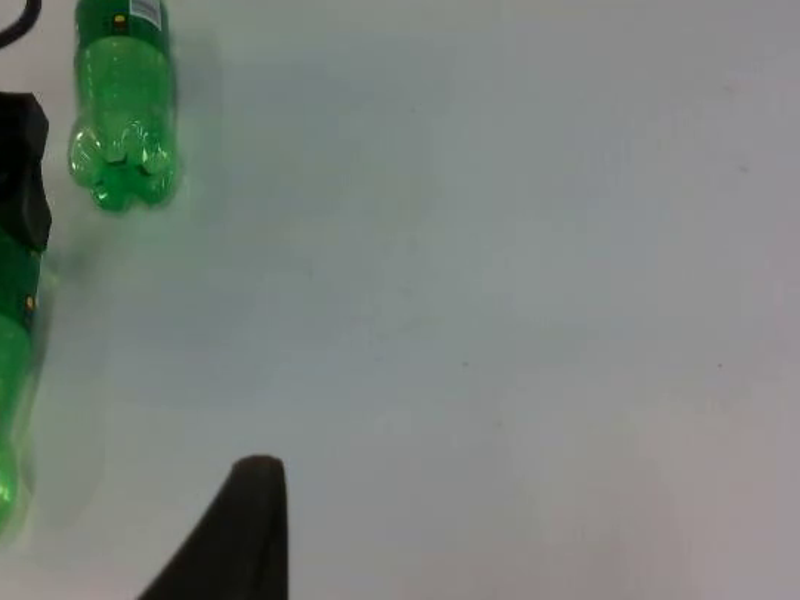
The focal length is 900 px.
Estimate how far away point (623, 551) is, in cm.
40.2
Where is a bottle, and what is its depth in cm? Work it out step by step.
Pixel: (121, 160)
Edges: (76, 74), (173, 74)
Size in pixels = 173 - 76 = 97 px
Actual size ≈ 6.0 cm
Distance from the camera = focal length × actual size / size in pixels = 900 × 6.0 / 97 = 55.7 cm
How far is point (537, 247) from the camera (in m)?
0.518
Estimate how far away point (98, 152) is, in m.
0.513
